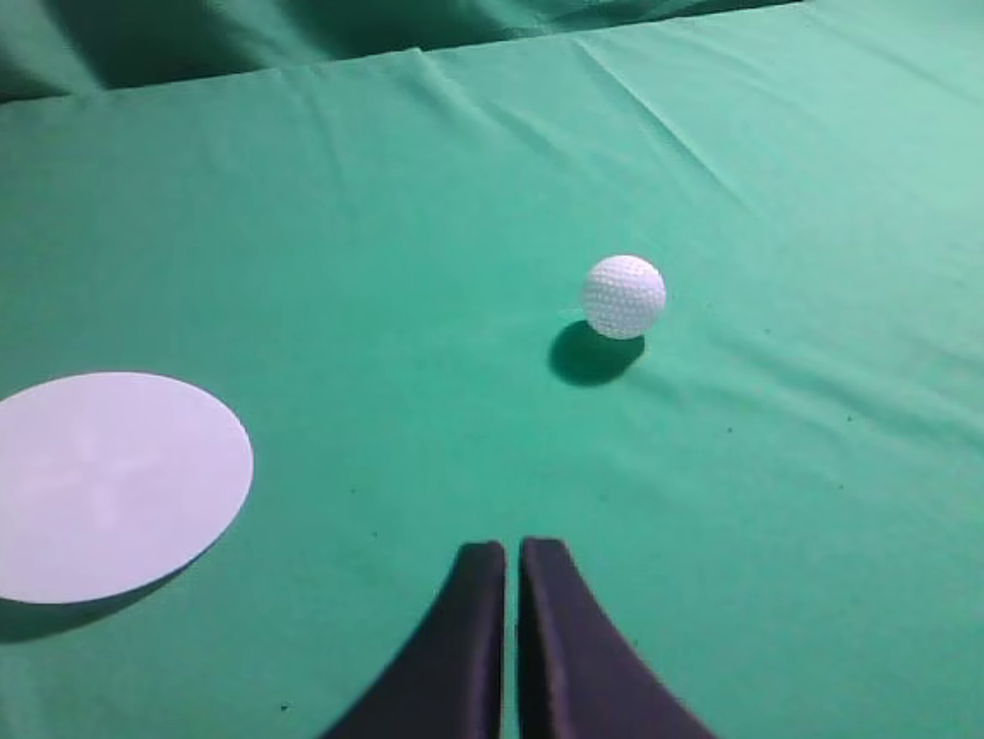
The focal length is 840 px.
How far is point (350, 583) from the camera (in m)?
0.31
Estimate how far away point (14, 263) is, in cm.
45.7
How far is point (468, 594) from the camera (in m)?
0.10
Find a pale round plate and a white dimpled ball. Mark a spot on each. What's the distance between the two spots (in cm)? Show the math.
Pale round plate: at (95, 480), depth ≈ 33.4 cm
White dimpled ball: at (624, 287), depth ≈ 38.1 cm
Difference in the image plane ≈ 23.1 cm
Depth difference = 38.1 − 33.4 = 4.7 cm
Straight-line distance = √(difference in the image plane² + depth difference²) = √(23.1² + 4.7²) = 23.6 cm
